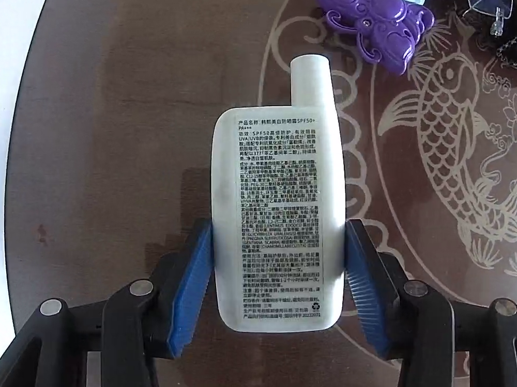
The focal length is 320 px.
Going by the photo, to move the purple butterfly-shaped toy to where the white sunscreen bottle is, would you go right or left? Left.
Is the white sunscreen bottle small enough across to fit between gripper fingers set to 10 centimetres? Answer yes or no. Yes.
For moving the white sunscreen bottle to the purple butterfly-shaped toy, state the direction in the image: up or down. Up.
